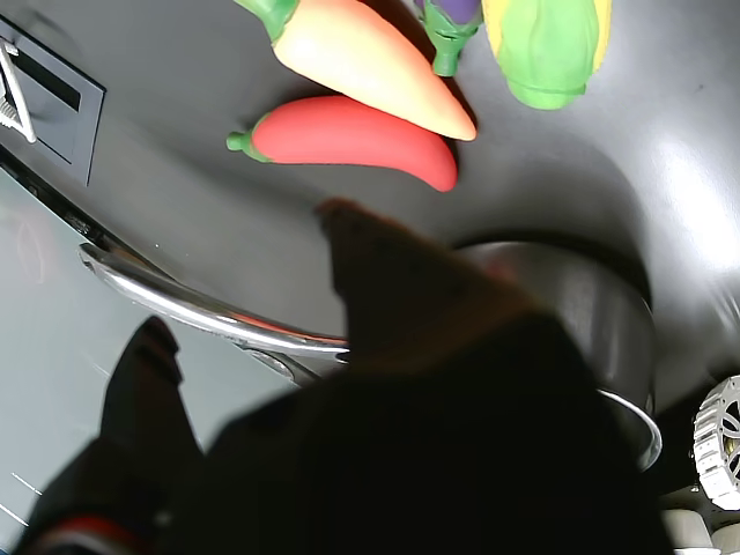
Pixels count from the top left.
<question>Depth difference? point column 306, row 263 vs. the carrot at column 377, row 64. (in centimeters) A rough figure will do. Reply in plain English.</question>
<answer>It's 20 centimetres deeper.</answer>
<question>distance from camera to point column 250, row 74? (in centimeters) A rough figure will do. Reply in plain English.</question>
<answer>About 28 centimetres.</answer>
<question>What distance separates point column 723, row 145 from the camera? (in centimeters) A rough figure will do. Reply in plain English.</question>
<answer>Maybe 19 centimetres.</answer>
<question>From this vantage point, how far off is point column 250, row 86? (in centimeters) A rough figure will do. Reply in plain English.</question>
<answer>28 centimetres, roughly.</answer>
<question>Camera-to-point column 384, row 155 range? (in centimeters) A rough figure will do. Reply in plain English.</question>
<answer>26 centimetres from the camera.</answer>
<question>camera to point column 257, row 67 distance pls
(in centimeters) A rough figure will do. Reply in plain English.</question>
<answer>Maybe 27 centimetres.</answer>
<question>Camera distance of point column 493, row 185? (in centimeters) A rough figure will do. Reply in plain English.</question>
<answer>Point column 493, row 185 sits about 28 centimetres away.</answer>
